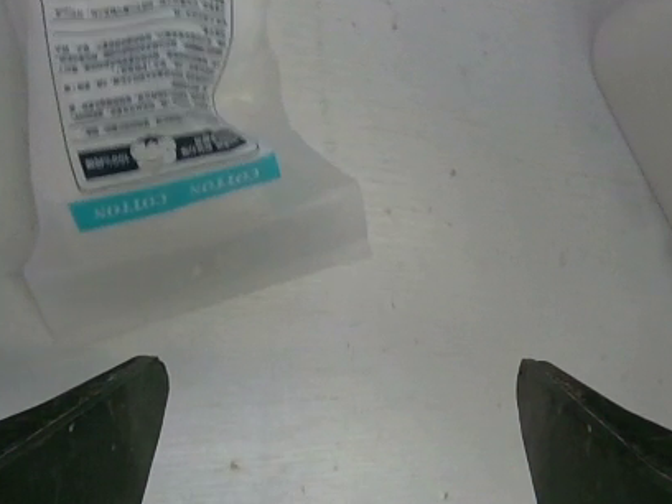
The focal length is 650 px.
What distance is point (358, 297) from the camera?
10.08 inches

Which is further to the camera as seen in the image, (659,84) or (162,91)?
(659,84)

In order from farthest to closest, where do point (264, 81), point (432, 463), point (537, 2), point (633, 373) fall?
point (633, 373)
point (537, 2)
point (432, 463)
point (264, 81)

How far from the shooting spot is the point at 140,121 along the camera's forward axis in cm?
18.3

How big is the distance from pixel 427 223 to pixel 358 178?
0.035m

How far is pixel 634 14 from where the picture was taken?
0.921 ft

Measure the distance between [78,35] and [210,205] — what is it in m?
0.058

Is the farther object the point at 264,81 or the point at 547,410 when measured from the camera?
the point at 264,81

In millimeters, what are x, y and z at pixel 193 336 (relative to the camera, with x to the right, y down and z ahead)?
(-51, 31, 232)

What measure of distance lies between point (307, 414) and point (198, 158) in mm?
110

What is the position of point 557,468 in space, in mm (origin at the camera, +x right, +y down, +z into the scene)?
(41, 40, 116)

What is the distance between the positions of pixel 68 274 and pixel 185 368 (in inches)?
2.04

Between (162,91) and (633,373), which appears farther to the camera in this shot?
(633,373)

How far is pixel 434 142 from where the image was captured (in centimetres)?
27.0

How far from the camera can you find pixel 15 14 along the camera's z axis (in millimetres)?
194

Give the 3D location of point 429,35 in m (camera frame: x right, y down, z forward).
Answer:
(0.038, -0.088, 0.269)

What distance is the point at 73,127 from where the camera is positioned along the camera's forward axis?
18.4 centimetres

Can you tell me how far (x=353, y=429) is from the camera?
0.254 meters

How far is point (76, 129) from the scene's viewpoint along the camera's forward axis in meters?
0.184

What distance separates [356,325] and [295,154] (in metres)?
0.079

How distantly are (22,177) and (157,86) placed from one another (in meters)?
0.064

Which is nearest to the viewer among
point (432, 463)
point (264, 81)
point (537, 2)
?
point (264, 81)

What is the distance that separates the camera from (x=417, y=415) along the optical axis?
10.44 inches
